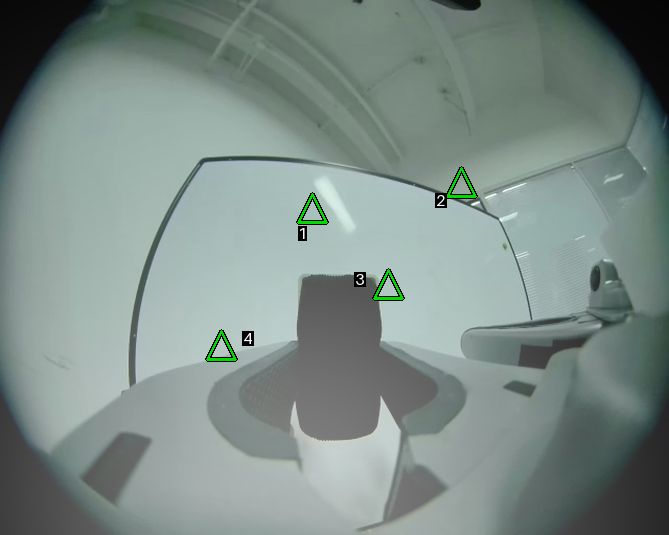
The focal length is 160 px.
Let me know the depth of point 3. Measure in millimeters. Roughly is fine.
283 mm.
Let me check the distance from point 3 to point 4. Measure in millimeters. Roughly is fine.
293 mm.
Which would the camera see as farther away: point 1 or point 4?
Point 1.
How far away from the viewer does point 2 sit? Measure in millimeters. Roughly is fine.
1441 mm.
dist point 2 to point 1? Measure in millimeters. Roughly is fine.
2088 mm.
